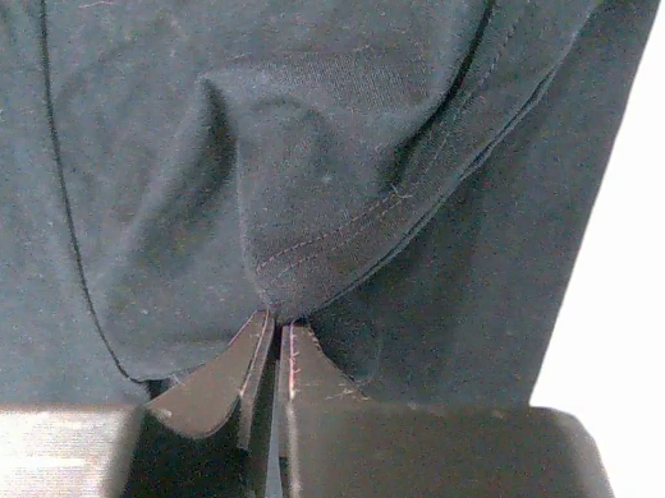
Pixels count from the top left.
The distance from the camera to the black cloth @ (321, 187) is 6 in.
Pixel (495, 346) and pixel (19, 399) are 8 in apart.
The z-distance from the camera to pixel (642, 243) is 7 in.
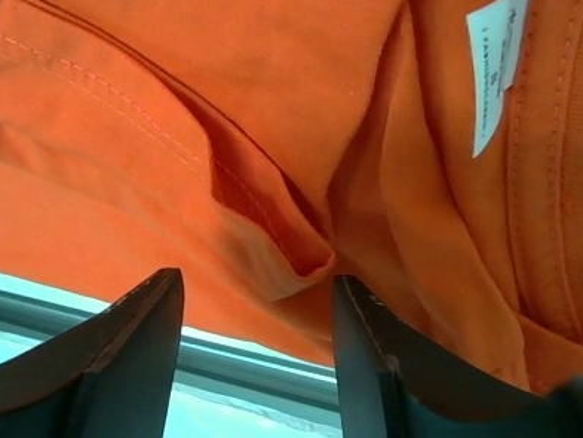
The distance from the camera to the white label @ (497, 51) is 4 in.
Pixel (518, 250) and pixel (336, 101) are 2 in apart.
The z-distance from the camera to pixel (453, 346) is 6 in.
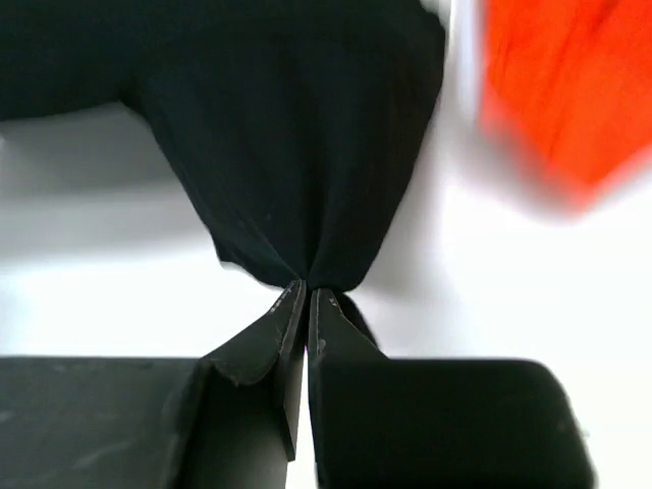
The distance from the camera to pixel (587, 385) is 13 in.
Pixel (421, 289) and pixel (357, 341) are 11 in apart.
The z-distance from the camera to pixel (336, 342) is 3 in.
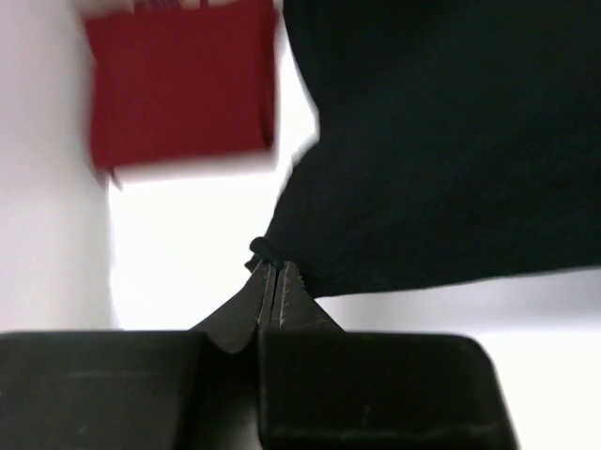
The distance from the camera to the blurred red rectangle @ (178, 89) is 16 in.
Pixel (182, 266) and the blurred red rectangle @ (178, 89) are 8 in apart.
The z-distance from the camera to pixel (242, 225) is 16 in.
